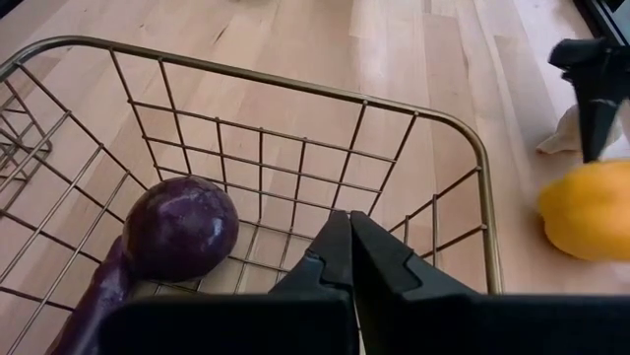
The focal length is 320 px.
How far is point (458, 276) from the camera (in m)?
0.24
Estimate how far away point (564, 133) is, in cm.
30.4
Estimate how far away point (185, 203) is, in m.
0.19
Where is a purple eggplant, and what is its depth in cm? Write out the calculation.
Position in the image: (180, 232)
Edges: (123, 229), (237, 229)
Apparent span = 237 - 123 = 114 px
Real span ≈ 6.6 cm
Depth = focal length · real span / apparent span = 320 · 6.6 / 114 = 18.5 cm
